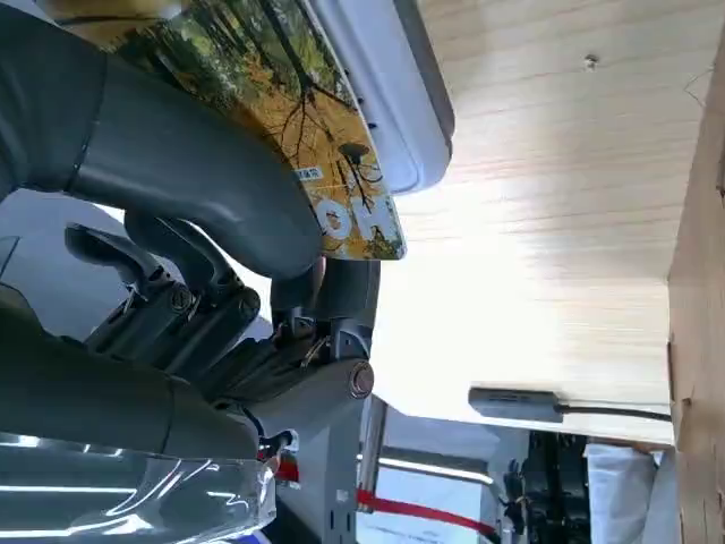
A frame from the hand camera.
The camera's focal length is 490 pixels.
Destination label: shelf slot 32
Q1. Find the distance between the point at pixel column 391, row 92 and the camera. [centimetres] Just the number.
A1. 10.9

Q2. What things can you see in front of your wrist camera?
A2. Black robotic fingers, a printed card, a pale wooden surface, a cable

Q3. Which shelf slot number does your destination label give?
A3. The label gives shelf slot 32.

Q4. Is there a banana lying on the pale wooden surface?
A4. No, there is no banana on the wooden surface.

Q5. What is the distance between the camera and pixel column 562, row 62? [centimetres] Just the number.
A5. 12.7

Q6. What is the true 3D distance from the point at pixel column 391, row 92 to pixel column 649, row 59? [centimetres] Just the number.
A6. 6.5

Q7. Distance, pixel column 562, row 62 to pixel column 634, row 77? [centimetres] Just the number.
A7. 1.9

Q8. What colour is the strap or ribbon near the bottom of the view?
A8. Red

